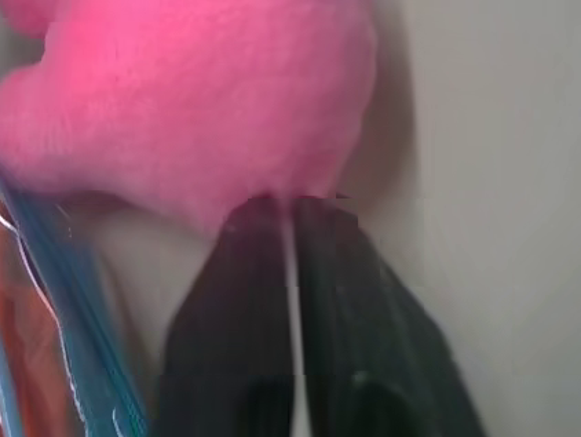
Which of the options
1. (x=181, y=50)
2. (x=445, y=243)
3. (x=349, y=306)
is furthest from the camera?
(x=445, y=243)

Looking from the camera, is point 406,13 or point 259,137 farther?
point 406,13

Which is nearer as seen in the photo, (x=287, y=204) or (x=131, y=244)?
(x=287, y=204)

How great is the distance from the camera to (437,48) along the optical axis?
16.2 cm

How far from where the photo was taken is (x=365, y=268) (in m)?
0.073

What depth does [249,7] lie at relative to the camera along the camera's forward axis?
3.52 inches

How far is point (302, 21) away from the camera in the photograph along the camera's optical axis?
8.9 cm

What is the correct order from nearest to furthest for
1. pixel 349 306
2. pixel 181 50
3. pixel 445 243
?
pixel 349 306 → pixel 181 50 → pixel 445 243

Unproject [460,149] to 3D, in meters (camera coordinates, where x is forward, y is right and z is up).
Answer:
(0.149, 0.046, 0.019)

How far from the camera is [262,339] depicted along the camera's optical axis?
2.45 inches

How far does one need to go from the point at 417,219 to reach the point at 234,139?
0.069 meters

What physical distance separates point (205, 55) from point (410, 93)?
83 millimetres

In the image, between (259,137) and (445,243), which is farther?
(445,243)

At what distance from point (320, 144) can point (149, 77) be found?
3.3cm

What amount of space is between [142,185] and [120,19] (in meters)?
0.032

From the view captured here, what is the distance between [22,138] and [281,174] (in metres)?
0.066

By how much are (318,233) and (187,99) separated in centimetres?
3.5

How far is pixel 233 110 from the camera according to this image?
9.2cm

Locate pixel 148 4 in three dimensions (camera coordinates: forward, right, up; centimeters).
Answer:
(9.7, -2.7, 4.0)

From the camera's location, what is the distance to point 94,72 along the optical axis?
10.2cm

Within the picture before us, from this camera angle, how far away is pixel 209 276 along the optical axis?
0.071 metres

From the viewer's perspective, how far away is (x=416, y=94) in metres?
0.158

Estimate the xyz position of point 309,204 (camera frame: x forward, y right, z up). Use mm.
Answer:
(87, 3, 2)
